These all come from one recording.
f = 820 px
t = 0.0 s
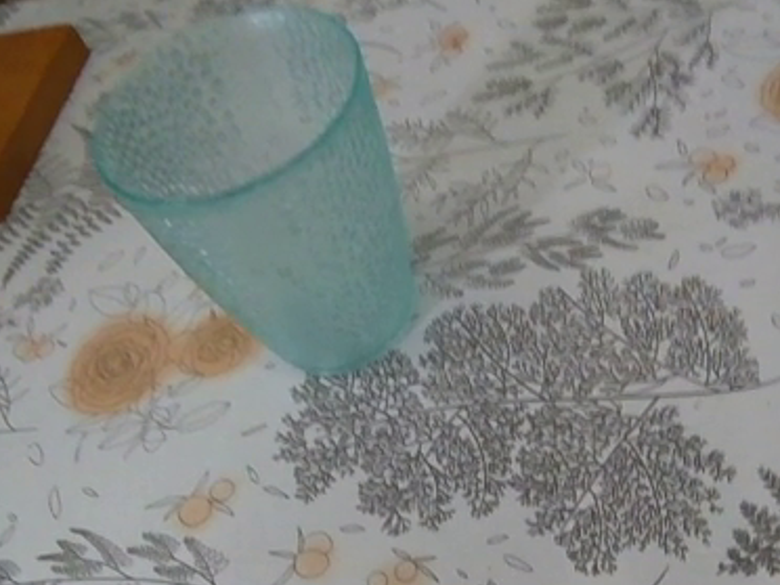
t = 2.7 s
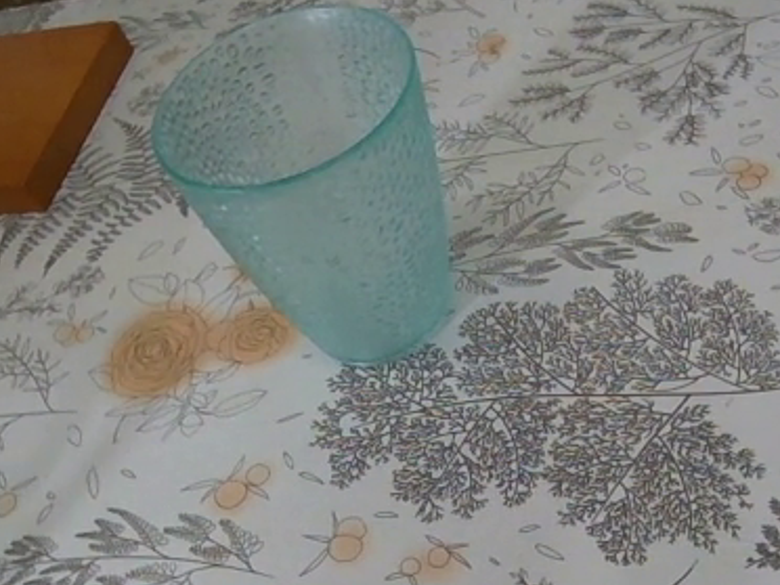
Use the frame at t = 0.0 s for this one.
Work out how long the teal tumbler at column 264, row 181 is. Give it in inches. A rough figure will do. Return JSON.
{"value_in": 4}
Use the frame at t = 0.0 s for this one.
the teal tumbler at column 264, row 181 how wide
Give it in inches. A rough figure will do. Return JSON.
{"value_in": 3}
